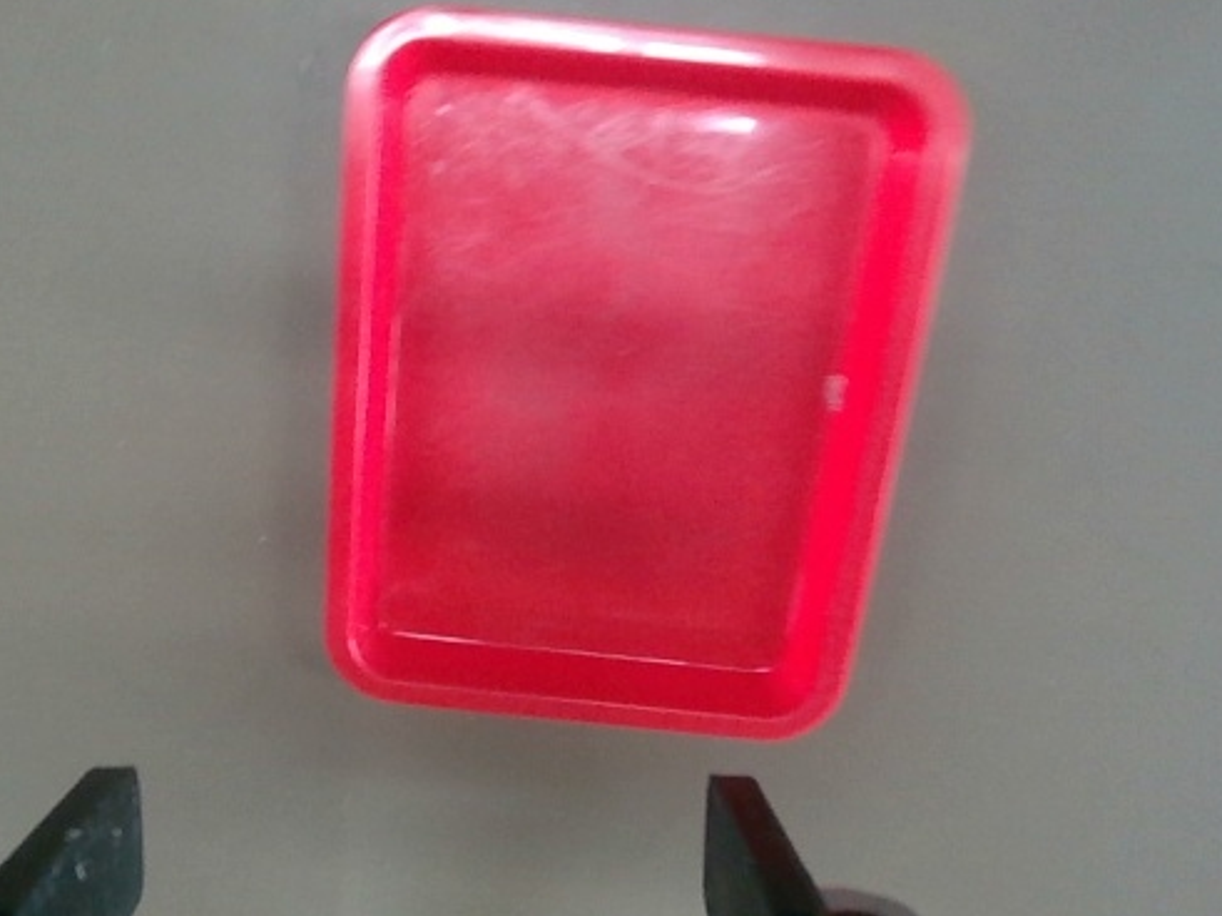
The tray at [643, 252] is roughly 26.6 cm across.
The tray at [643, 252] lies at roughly 45.8 cm from the camera.
